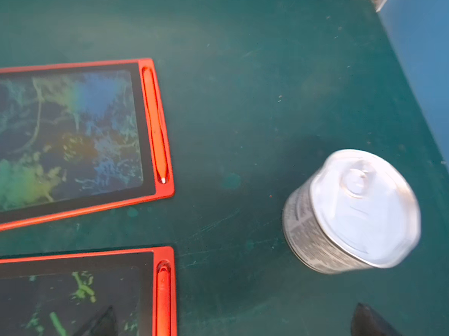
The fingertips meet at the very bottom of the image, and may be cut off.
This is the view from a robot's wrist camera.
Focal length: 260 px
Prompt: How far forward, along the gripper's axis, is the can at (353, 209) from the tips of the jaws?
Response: 8.3 centimeters.

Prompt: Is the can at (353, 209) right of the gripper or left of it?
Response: Hmm, right.

